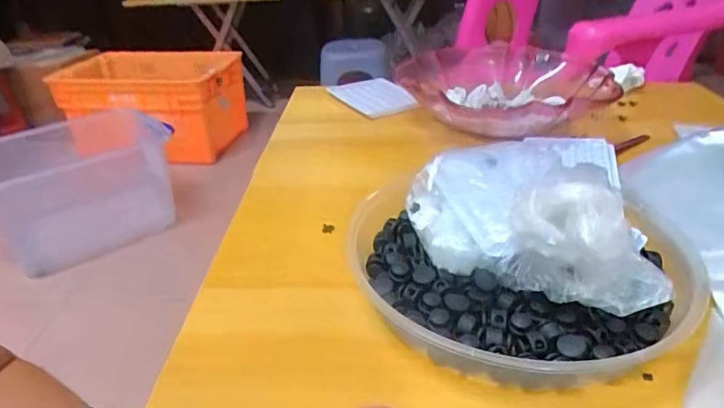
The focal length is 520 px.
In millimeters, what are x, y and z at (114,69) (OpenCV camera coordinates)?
(-877, -475, 1841)

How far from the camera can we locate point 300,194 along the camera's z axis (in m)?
0.518

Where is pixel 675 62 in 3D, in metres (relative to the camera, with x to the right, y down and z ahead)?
(0.593, -0.267, 0.984)

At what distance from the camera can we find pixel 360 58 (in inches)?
78.26

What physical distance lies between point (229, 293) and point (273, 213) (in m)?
0.111

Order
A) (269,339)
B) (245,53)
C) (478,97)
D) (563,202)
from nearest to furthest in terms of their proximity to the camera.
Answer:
1. (563,202)
2. (269,339)
3. (478,97)
4. (245,53)

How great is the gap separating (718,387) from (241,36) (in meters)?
2.196

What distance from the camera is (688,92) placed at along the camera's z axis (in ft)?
2.156

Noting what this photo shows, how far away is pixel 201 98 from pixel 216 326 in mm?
1395

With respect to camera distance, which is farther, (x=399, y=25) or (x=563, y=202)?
(x=399, y=25)

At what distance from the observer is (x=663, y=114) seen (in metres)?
0.661

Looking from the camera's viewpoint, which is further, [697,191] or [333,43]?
[333,43]

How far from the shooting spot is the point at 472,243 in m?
0.351

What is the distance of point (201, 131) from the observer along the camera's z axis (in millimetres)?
1688

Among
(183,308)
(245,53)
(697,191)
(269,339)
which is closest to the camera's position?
(269,339)

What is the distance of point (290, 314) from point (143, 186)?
1.332 m

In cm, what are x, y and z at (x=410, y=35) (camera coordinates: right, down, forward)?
(20.8, -72.5, 223.4)

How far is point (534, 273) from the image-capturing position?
0.326 meters

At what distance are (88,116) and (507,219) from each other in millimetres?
1600

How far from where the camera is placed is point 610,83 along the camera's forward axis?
2.048 feet

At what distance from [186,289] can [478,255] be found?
1357mm

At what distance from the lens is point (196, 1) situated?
6.262 ft

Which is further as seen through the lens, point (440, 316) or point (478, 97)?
point (478, 97)
